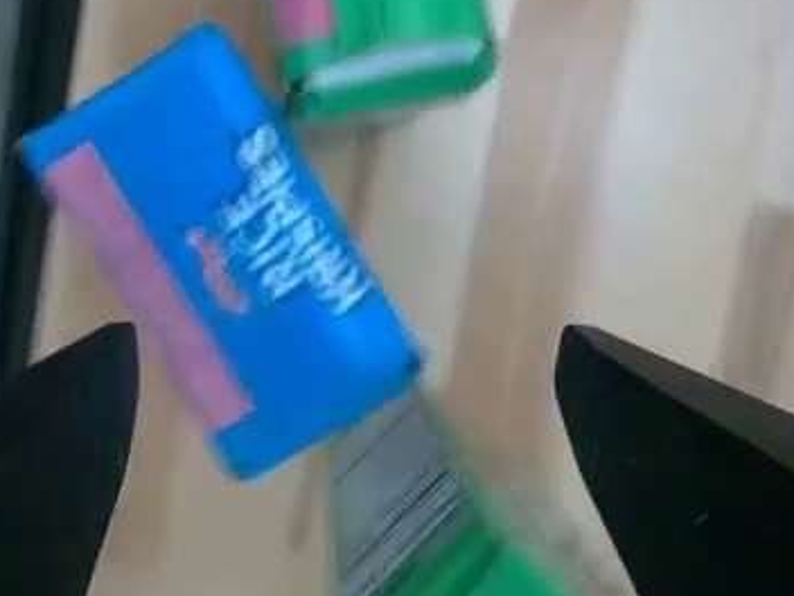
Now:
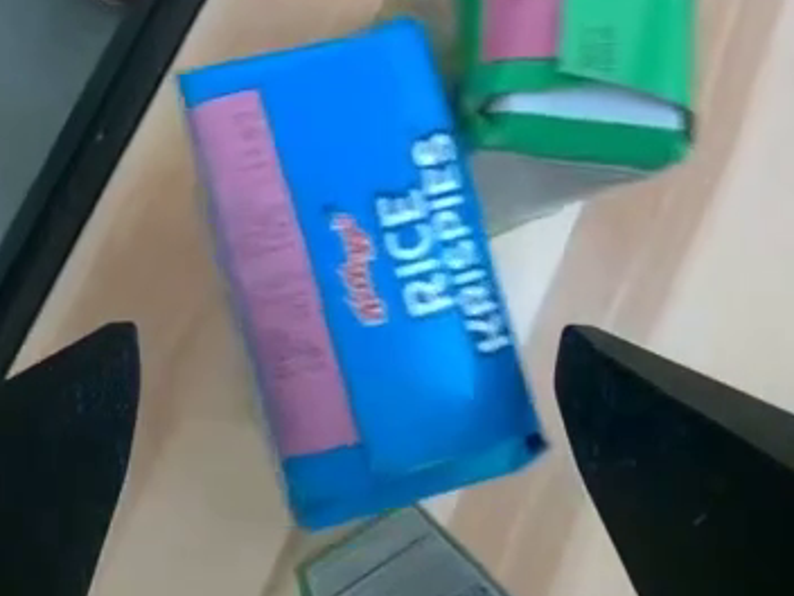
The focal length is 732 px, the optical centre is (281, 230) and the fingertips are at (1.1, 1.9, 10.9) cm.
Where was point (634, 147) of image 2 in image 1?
[446, 83]
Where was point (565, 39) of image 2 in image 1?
[339, 16]
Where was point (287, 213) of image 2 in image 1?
[147, 243]
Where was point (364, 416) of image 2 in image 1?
[255, 390]
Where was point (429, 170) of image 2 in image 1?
[255, 169]
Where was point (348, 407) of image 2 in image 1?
[241, 385]
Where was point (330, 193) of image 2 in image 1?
[178, 213]
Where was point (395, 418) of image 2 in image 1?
[283, 385]
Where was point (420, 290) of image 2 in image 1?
[277, 272]
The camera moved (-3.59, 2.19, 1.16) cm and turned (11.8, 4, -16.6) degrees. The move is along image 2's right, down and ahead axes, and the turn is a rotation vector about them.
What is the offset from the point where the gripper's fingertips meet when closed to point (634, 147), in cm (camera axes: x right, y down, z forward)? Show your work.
In image 1: (446, 83)
Lens distortion: small
Corrected for the turn = (446, 83) rotated by (-11.8, -4, 16.6) degrees = (404, 279)
Disparity in x = 404 - 634 = -230 px
Pixels from centre = 404 - 281 = 123 px
Depth = (focal length * move right - pixels from centre * move ahead) / disparity = (732 * (-3.59) - 123 * 1.16) / (-230) = (-2627.88 - 142.68) / (-230) = -2770.56 / (-230) = 12.0 cm
Right of the camera = (x - centre x) * depth / focal length = (634 - 281) * 12.0 / 732 = 5.8 cm
Down from the camera = (y - centre y) * depth / focal length = (147 - 230) * 12.0 / 732 = -1.4 cm
Offset = (right, down, depth) - fingertips = (5.8, -1.4, 12.0) - (1.1, 1.9, 10.9) = (4.7, -3.3, 1.1) cm
If I closed now, would that point be between the fingertips? no
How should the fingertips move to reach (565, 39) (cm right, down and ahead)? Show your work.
In image 1: (339, 16)
Lens distortion: small
Corrected for the turn = (339, 16) rotated by (-11.8, -4, 16.6) degrees = (322, 188)
Disparity in x = 322 - 565 = -243 px
Pixels from centre = 322 - 281 = 41 px
Depth = (focal length * move right - pixels from centre * move ahead) / disparity = (732 * (-3.59) - 41 * 1.16) / (-243) = (-2627.88 - 47.56) / (-243) = -2675.44 / (-243) = 11.0 cm
Right of the camera = (x - centre x) * depth / focal length = (565 - 281) * 11.0 / 732 = 4.3 cm
Down from the camera = (y - centre y) * depth / focal length = (39 - 230) * 11.0 / 732 = -2.9 cm
Offset = (right, down, depth) - fingertips = (4.3, -2.9, 11.0) - (1.1, 1.9, 10.9) = (3.2, -4.8, 0.1) cm
If I closed now, would that point be between the fingertips? no
